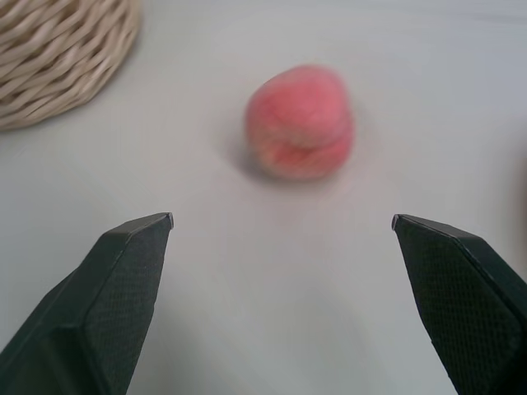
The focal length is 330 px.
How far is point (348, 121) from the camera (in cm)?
16.5
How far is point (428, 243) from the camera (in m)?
0.082
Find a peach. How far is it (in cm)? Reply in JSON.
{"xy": [299, 121], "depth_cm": 15.3}
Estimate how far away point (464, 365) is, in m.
0.068
